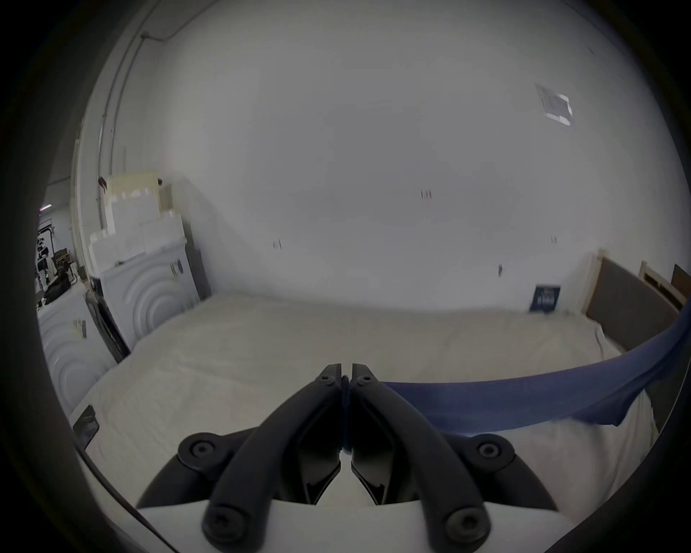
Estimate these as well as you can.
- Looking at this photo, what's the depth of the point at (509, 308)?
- I'd estimate 27.8 inches.
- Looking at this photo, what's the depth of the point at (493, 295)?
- I'd estimate 28.3 inches.
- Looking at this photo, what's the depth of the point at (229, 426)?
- I'd estimate 13.0 inches.
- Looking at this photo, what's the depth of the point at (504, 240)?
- I'd estimate 24.9 inches.
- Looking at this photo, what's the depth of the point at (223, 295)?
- I'd estimate 38.0 inches.
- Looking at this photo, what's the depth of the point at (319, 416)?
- I'd estimate 2.6 inches.
